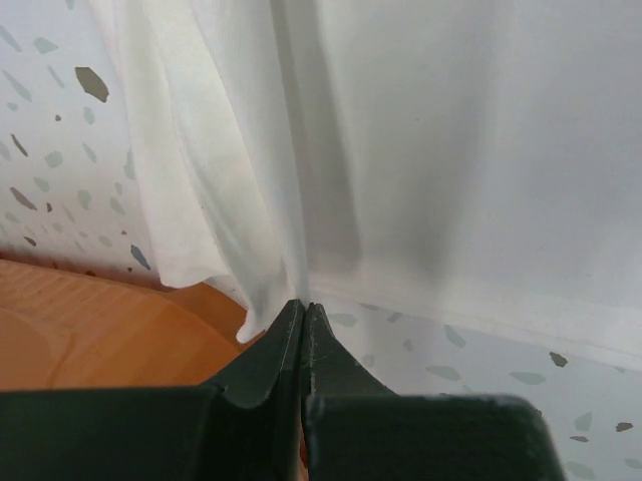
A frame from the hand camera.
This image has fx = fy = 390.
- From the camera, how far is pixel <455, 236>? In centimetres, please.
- 14.8 centimetres
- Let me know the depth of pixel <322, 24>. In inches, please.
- 4.9 inches
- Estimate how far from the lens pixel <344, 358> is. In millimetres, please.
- 90 millimetres
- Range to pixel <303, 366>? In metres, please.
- 0.086 metres
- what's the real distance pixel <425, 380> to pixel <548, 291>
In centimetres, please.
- 8.6 centimetres
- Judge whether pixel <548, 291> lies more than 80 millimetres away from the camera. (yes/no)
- Yes
